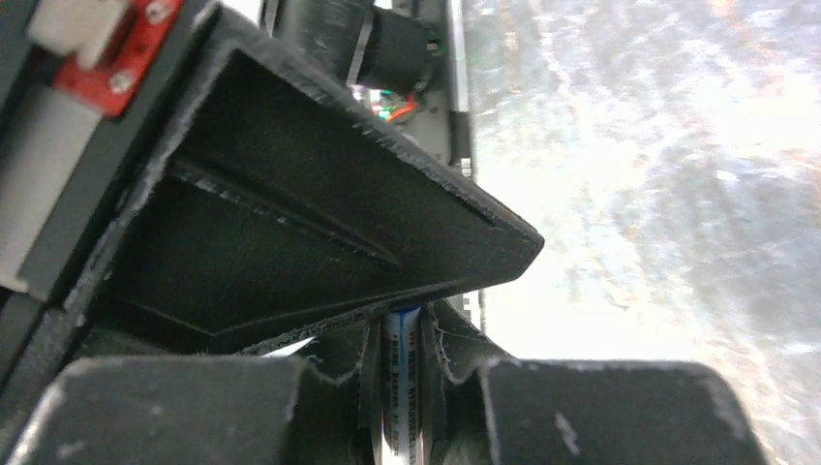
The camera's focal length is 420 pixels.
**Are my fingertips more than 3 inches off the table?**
Yes.

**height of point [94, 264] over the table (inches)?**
Its height is 9.3 inches.

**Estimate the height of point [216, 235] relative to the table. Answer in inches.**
It's 8.6 inches up.

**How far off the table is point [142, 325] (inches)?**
Its height is 9.0 inches.

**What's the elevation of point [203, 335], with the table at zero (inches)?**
Its height is 8.6 inches.

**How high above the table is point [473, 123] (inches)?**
It's 0.0 inches up.

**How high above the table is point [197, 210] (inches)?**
It's 8.7 inches up.

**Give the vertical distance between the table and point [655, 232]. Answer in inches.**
It's 0.0 inches up.

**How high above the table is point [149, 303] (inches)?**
It's 9.0 inches up.

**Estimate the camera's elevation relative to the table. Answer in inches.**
The camera is at 9.4 inches.

